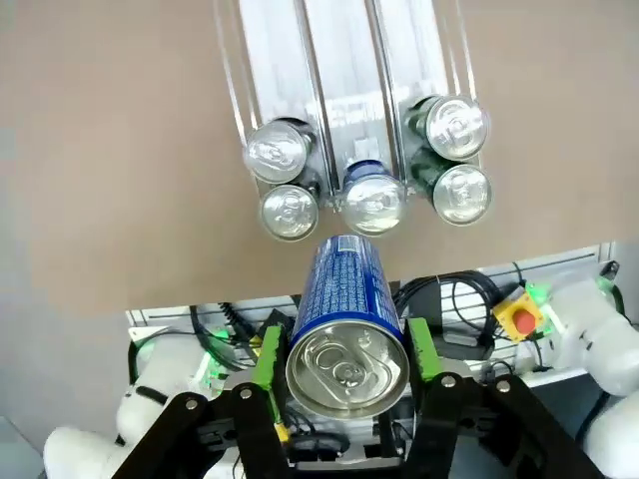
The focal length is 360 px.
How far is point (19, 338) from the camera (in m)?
1.679
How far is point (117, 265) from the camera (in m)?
0.496
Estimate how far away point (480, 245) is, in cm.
44.0
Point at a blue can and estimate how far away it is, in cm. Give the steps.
Position in the image: (346, 364)
Opposite edges: (295, 326), (399, 326)
Span in the image = 399 - 295 = 104 px
True span ~ 4.1 cm
Distance from the camera = focal length * true span / span in the image = 360 * 4.1 / 104 = 14.2 cm
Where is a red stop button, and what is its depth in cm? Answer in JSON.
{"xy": [522, 316], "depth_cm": 53.3}
